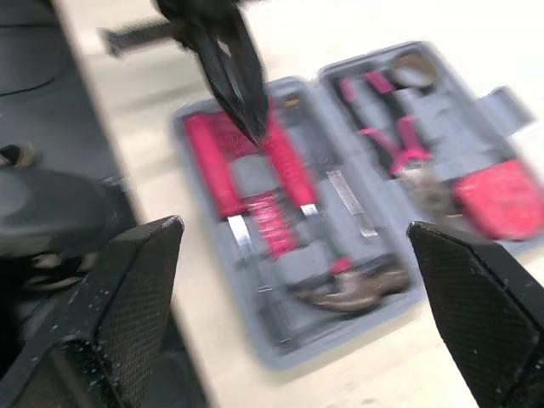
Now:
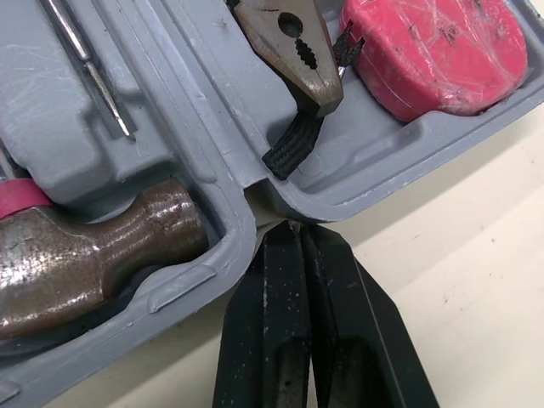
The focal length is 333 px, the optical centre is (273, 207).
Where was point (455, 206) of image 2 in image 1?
hidden
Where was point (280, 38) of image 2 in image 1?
[429, 206]
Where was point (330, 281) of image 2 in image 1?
on the gripper
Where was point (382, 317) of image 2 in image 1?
on the gripper
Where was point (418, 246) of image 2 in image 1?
hidden
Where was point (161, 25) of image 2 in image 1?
[385, 204]
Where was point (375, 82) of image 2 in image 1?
[469, 221]
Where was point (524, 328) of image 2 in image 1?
out of view
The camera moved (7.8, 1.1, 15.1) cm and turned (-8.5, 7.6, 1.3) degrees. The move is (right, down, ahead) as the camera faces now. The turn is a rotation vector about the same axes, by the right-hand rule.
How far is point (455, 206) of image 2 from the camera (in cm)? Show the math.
Same point in image 1: hidden, so can't triangulate
Depth by eye ≈ 11.2 cm
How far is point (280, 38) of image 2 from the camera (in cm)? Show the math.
Same point in image 1: (429, 206)
Lens distortion: small
With the camera's turn undone = (429, 206) rotated by (8.5, -7.6, -1.3) degrees = (379, 155)
Shift in y = 155 − 38 = 117 px
Pixels from centre = 155 − 207 = -52 px
Depth = (focal length × move down − pixels from centre × move ahead) / shift = (333 × 1.1 − (-52) × 15.1) / 117 = (366.3 − (-785.2)) / 117 = 1151.5 / 117 = 9.8 cm
